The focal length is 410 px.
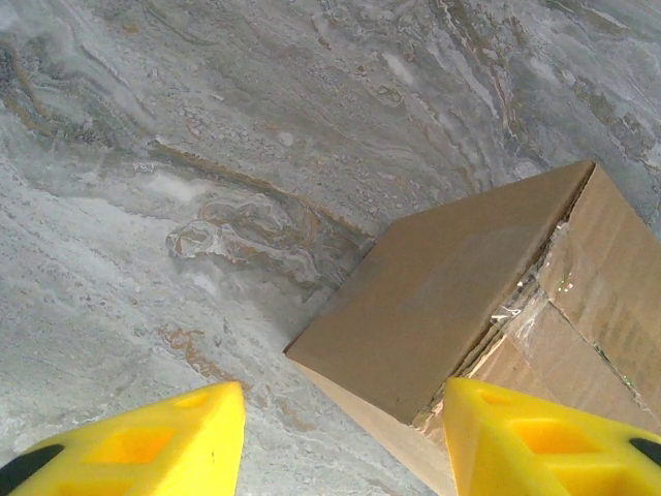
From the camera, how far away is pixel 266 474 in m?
0.271

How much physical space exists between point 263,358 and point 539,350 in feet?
0.606

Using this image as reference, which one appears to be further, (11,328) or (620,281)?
(11,328)

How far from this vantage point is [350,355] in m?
0.195

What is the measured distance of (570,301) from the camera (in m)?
0.147

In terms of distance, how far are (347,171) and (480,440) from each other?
0.253m

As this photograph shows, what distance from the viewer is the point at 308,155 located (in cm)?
29.5

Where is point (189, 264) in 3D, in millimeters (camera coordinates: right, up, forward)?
(-95, -10, 263)

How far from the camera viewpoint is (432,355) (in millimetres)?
144

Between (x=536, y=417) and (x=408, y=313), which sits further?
(x=408, y=313)

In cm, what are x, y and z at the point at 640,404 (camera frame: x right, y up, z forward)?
(12.0, -6.1, 15.7)

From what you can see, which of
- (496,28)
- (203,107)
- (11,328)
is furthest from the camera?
(496,28)

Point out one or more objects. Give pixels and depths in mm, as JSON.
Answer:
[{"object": "box", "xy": [465, 289], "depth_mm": 160}]

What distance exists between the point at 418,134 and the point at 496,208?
0.153 m

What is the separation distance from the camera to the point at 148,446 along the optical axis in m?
0.072

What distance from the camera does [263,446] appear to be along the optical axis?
0.271 m

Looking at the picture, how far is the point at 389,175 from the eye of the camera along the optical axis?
317 millimetres

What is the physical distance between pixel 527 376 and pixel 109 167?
254 mm
